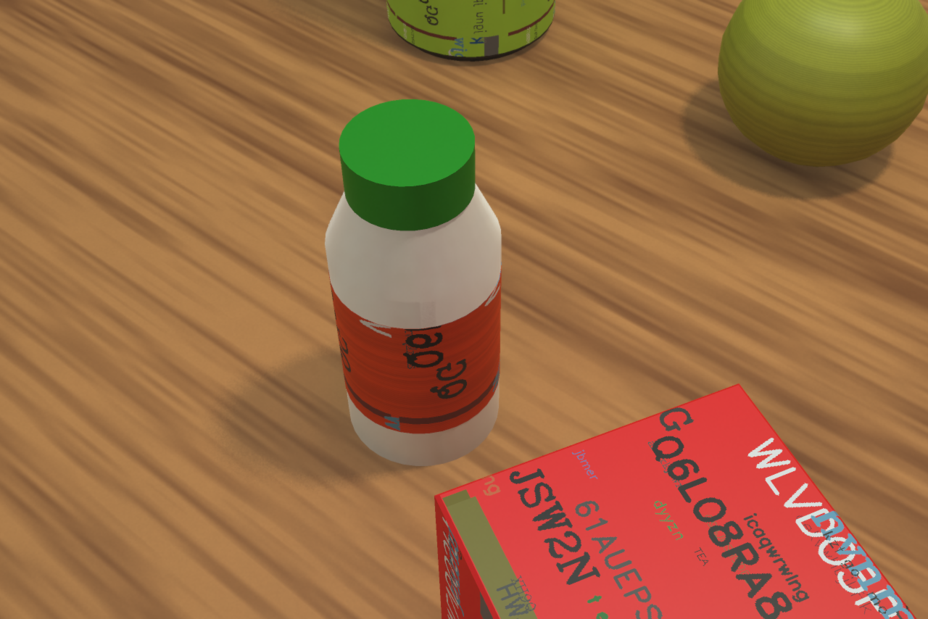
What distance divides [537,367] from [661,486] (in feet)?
0.397

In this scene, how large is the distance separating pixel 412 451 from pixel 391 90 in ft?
0.549

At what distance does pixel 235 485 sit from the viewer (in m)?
0.300

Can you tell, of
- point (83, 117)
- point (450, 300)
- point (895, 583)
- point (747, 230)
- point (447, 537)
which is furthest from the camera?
point (83, 117)

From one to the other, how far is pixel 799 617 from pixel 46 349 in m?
0.234

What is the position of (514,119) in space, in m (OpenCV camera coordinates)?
(0.018, -0.068, 0.403)

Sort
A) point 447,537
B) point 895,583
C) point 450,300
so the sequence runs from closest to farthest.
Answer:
1. point 447,537
2. point 450,300
3. point 895,583

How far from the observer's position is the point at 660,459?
0.211m

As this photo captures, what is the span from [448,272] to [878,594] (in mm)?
112

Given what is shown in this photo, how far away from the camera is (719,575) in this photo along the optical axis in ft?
0.638

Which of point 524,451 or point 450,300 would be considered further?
point 524,451

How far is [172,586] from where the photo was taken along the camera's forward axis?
28.0 centimetres

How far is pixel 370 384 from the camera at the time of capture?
28.3 centimetres

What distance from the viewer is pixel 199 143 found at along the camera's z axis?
0.396m

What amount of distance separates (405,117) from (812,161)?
0.169 meters

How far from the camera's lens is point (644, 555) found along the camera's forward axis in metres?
0.197

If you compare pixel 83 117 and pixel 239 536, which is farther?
pixel 83 117

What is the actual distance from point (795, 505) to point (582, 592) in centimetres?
4.3

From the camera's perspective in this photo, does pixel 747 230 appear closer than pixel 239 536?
No

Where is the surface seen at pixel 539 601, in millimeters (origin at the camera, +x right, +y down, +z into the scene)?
(13, 50, 192)

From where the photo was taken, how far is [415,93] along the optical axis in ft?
1.358

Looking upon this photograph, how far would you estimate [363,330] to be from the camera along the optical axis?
0.876 feet

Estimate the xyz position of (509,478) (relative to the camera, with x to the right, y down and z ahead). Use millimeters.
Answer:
(8, 31, 208)
